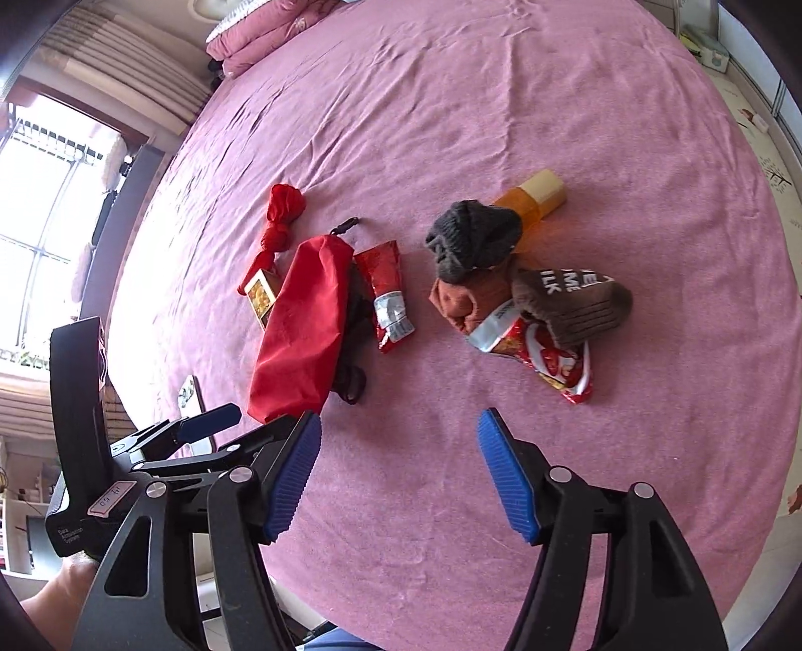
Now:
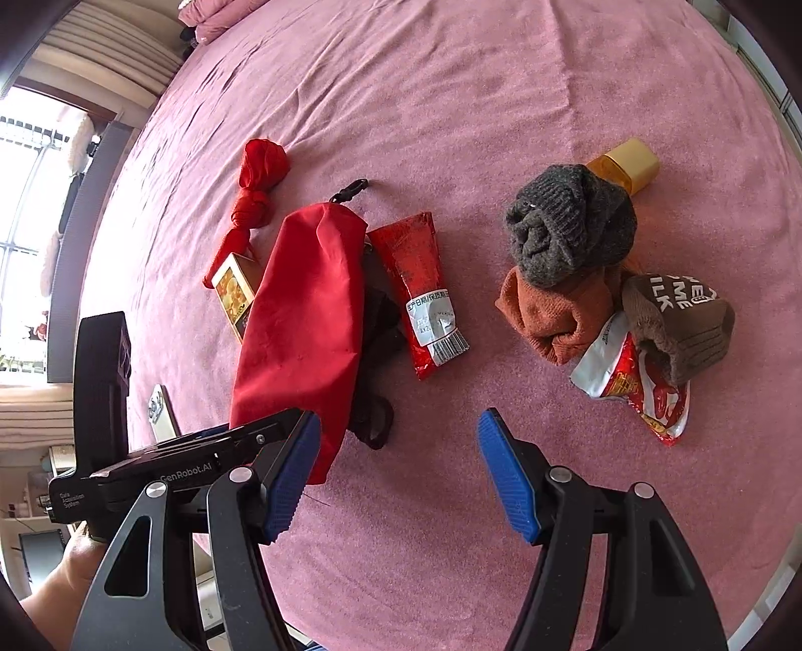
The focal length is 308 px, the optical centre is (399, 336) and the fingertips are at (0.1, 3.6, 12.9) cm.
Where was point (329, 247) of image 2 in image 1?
[326, 265]
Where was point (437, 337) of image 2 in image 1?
[391, 321]
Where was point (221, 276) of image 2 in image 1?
[252, 286]
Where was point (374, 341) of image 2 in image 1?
[353, 326]
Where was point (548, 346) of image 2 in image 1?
[462, 324]
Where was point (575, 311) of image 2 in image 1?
[471, 296]
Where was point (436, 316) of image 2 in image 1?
[392, 308]
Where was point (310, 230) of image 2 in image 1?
[315, 254]
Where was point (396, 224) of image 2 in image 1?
[372, 249]
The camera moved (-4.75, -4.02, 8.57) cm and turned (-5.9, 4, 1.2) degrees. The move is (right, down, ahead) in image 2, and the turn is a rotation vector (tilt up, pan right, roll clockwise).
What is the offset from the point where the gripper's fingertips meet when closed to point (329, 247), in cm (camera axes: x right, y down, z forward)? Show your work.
Same point in image 1: (326, 265)
Lens distortion: small
Without the rotation = (326, 265) rotated by (5.9, -4, -1.2) degrees = (298, 231)
Disparity in x = 298 - 329 = -31 px
Pixels from centre = 298 - 399 = -101 px
Depth = (focal length * move right - pixels from centre * move ahead) / disparity = (308 * (-4.75) - (-101) * 8.57) / (-31) = (-1463 - (-865.57)) / (-31) = -597.43 / (-31) = 19.3 cm
Right of the camera: about -4.5 cm
Down from the camera: about -5.8 cm
From the fingertips = (right, down, depth) - fingertips = (-4.5, -5.8, 19.3) - (0.1, 3.6, 12.9) = (-4.6, -9.4, 6.4) cm
Would the fingertips close on that exact spot? no
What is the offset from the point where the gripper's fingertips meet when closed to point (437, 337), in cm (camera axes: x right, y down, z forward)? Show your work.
Same point in image 1: (391, 321)
Lens distortion: small
Without the rotation = (391, 321) rotated by (5.9, -4, -1.2) degrees = (369, 289)
Disparity in x = 369 - 437 = -68 px
Pixels from centre = 369 - 399 = -30 px
Depth = (focal length * move right - pixels from centre * move ahead) / disparity = (308 * (-4.75) - (-30) * 8.57) / (-68) = (-1463 - (-257.1)) / (-68) = -1205.9 / (-68) = 17.7 cm
Right of the camera = (x - centre x) * depth / focal length = (437 - 399) * 17.7 / 308 = 2.2 cm
Down from the camera = (y - centre y) * depth / focal length = (337 - 336) * 17.7 / 308 = 0.1 cm
From the fingertips = (right, down, depth) - fingertips = (2.2, 0.1, 17.7) - (0.1, 3.6, 12.9) = (2.1, -3.5, 4.8) cm
Would the fingertips close on that exact spot? no
